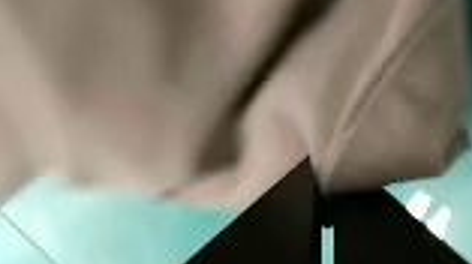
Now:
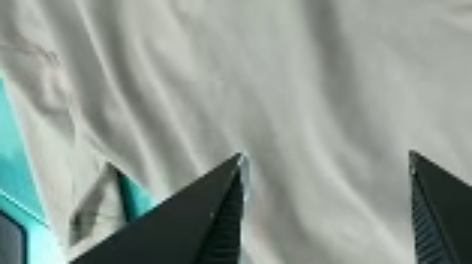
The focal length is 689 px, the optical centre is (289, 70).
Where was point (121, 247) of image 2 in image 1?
on the gripper
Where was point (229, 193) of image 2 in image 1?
on the gripper
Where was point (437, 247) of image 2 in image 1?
on the gripper
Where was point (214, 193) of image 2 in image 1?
on the gripper
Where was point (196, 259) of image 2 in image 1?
on the gripper
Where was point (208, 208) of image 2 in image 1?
on the gripper
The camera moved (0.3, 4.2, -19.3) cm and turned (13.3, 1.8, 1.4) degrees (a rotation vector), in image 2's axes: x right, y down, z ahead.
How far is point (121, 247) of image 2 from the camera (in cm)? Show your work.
Match in image 1: it moves with the camera, so can't triangulate
Depth ≈ 11.6 cm
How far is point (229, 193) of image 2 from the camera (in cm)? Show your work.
Match in image 1: it moves with the camera, so can't triangulate
Depth ≈ 14.6 cm
